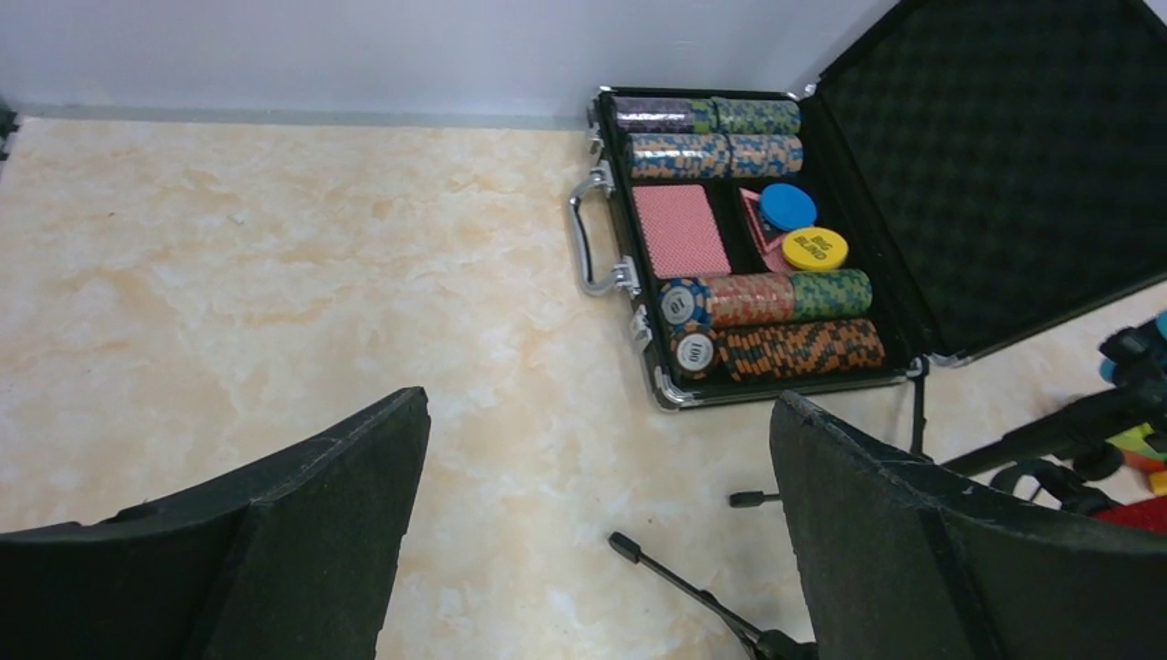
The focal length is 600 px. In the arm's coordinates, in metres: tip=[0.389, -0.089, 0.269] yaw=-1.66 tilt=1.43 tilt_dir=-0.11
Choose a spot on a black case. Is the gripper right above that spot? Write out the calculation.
Black case: pixel (983, 175)
Spot straight below the gripper: (524, 576)
Offset right in the image ≈ 0.317 m
Offset up in the image ≈ 0.271 m
Image right, in the arm's axes = (cos(yaw), sin(yaw)) = (cos(-1.66), sin(-1.66)) = (-0.089, -0.996)
Image up, in the arm's axes = (-sin(yaw), cos(yaw)) = (0.996, -0.089)
Move = offset right * image right + offset up * image up = 0.317 * (-0.089, -0.996) + 0.271 * (0.996, -0.089) = (0.242, -0.340) m
Goal = tip + move = (0.389, -0.089) + (0.242, -0.340) = (0.631, -0.429) m
Distance to move = sqrt(0.242^2 + (-0.340)^2) = 0.417 m
Lined up (within 0.02 m)? 0.417 >= 0.02, so no
